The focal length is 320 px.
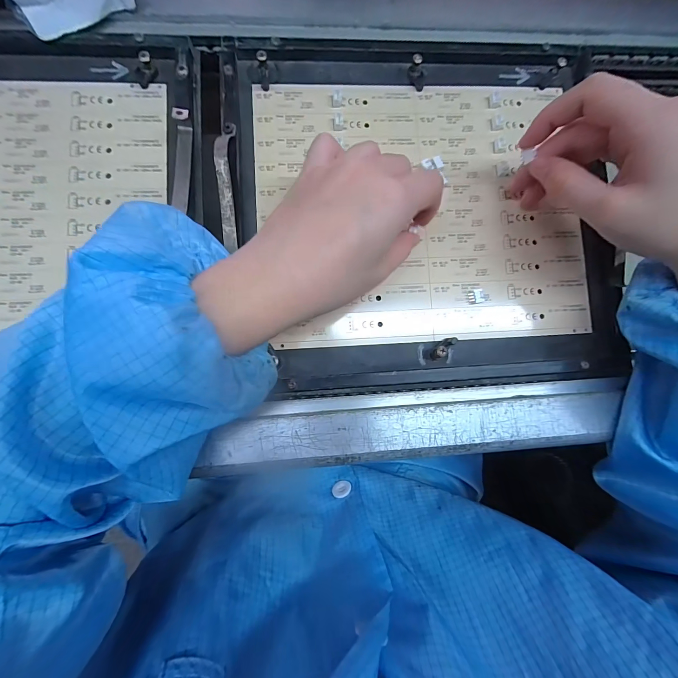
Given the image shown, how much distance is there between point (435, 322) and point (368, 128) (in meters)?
0.163

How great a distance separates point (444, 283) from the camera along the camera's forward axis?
0.249m

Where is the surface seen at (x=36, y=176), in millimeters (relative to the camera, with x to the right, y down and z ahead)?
(-218, -118, 229)

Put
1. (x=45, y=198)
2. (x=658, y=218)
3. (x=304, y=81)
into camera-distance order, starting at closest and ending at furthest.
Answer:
(x=658, y=218) < (x=45, y=198) < (x=304, y=81)

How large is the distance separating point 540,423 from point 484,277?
11.8cm

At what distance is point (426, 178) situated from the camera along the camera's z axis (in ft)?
0.593

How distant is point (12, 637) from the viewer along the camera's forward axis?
14.4cm

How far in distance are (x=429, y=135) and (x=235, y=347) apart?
231mm

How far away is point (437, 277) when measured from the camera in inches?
9.79

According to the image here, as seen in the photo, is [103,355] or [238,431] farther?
[238,431]

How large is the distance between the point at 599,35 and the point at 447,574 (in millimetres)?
461

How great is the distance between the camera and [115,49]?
23.6 centimetres

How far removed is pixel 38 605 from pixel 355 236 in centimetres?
24.0

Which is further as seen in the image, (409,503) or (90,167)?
(409,503)

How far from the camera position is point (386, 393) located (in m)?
0.239

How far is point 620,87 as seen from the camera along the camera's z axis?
0.171 metres

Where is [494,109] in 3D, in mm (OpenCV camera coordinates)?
(128, -189, 261)

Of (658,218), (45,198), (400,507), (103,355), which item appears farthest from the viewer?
(400,507)

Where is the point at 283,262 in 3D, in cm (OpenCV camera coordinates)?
(-2.7, -3.8, 15.7)

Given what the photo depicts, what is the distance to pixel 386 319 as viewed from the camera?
0.799ft

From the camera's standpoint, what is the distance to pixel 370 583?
9.04 inches

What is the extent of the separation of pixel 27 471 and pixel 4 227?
195 millimetres
